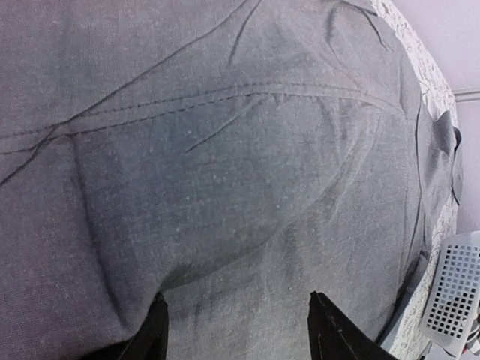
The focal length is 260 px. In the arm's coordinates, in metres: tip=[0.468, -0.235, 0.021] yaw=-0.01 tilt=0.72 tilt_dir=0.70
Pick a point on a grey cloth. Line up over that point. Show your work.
Grey cloth: at (211, 153)
Going straight down, the gripper lands at: (214, 288)
Offset right in the image ≈ -0.002 m
Offset up in the image ≈ 0.061 m
Image right, in the arm's axes = (cos(yaw), sin(yaw)) = (cos(-0.01), sin(-0.01)) = (1.000, -0.010)
Image up, in the arm's axes = (-sin(yaw), cos(yaw)) = (0.010, 1.000)
Move = offset right · image right + offset up · image up = -0.002 · (1.000, -0.010) + 0.061 · (0.010, 1.000) = (-0.001, 0.061) m
Goal = tip + move = (0.468, -0.235) + (-0.001, 0.061) = (0.467, -0.174) m
Distance to move = √((-0.001)² + 0.061²) = 0.061 m
Lined up already (within 0.02 m)? 0.061 ≥ 0.02, so no
